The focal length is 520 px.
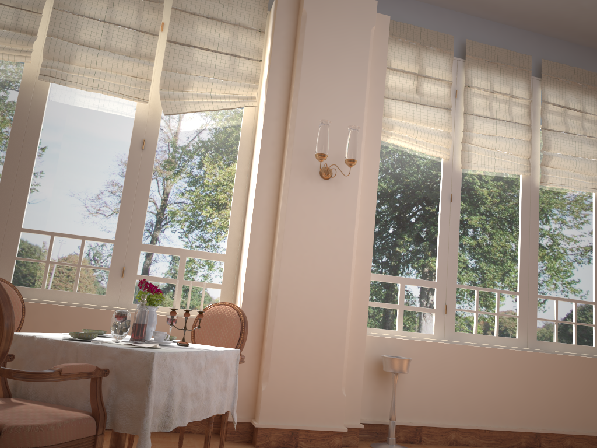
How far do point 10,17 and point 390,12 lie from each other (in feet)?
10.5

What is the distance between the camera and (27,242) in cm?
371

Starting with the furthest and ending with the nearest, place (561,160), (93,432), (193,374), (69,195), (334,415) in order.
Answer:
(561,160) → (69,195) → (334,415) → (193,374) → (93,432)

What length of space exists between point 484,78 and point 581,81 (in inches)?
44.0

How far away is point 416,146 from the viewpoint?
4.56 m

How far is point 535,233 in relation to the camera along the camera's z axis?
15.9ft

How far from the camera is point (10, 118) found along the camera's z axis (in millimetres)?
3801

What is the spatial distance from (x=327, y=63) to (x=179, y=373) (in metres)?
2.71

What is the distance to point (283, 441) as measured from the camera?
3.47 metres

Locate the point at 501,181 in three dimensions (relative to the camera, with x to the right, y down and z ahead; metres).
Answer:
(1.90, -0.45, 4.83)

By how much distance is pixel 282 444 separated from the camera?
3.47 metres

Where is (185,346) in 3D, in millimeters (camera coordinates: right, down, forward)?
(-554, 566, 2524)

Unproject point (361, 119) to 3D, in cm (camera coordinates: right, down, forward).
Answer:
(49, -85, 398)

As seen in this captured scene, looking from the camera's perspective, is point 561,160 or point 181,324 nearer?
point 181,324

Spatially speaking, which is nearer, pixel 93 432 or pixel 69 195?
pixel 93 432

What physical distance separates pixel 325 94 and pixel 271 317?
1.71m

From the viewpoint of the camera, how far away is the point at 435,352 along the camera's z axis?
13.9 ft

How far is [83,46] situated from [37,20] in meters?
0.35

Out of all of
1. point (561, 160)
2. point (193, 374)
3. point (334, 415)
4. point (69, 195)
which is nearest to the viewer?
point (193, 374)

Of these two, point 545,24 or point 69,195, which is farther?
point 545,24

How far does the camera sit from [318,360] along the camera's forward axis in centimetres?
362

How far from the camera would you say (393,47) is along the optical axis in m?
4.69

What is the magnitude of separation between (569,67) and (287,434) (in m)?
4.45
